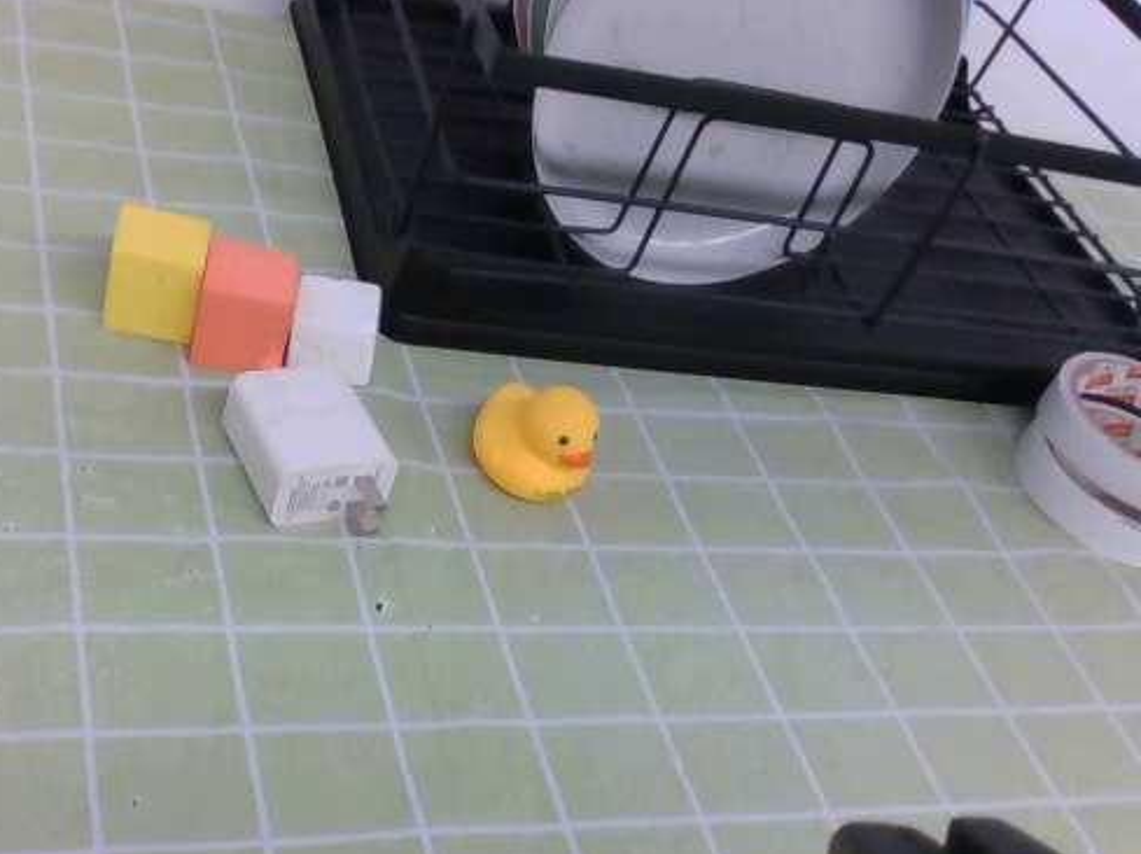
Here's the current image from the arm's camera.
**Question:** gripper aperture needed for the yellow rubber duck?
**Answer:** ~1.9 inches

